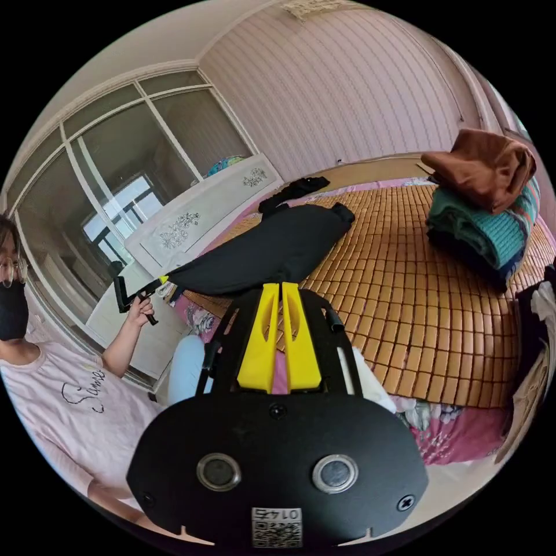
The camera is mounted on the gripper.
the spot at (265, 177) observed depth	195 centimeters
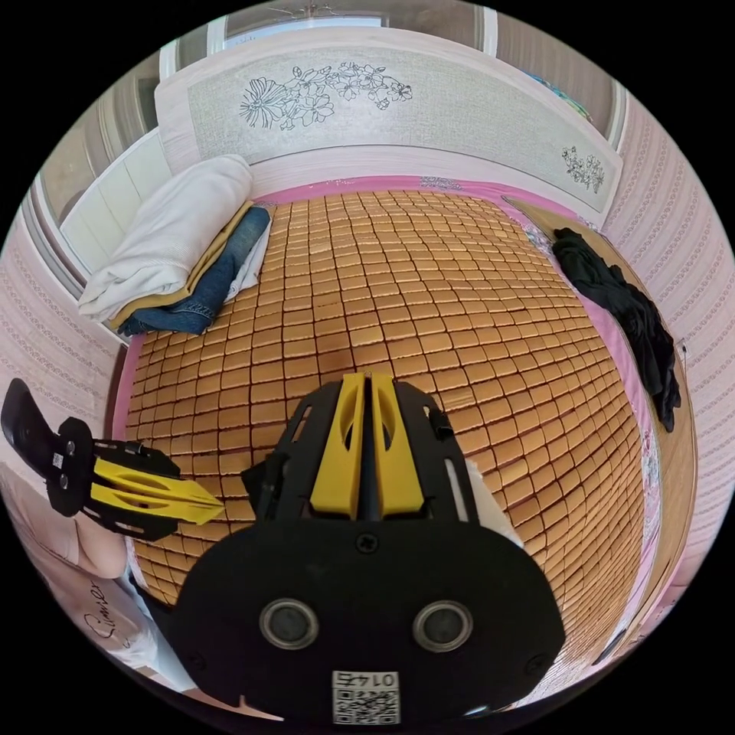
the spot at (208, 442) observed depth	25 centimeters
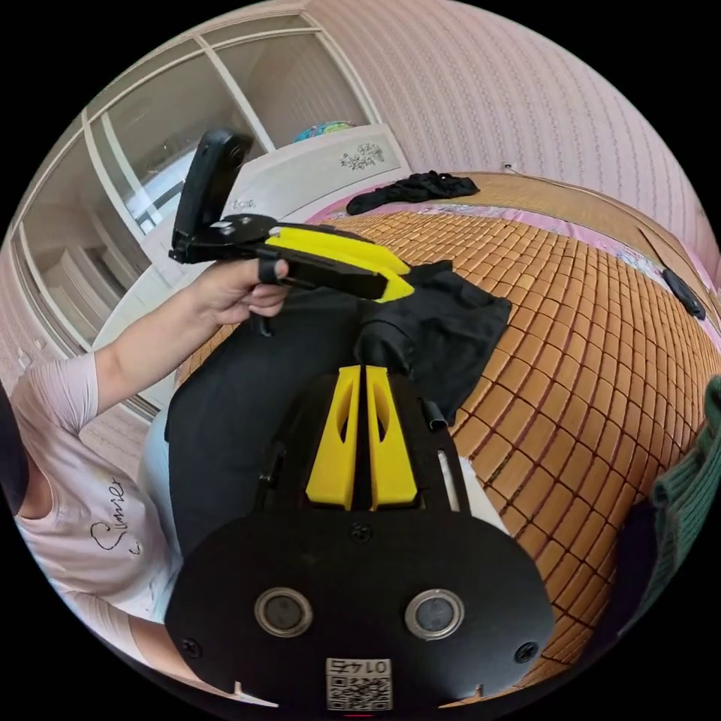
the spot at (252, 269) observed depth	14 centimeters
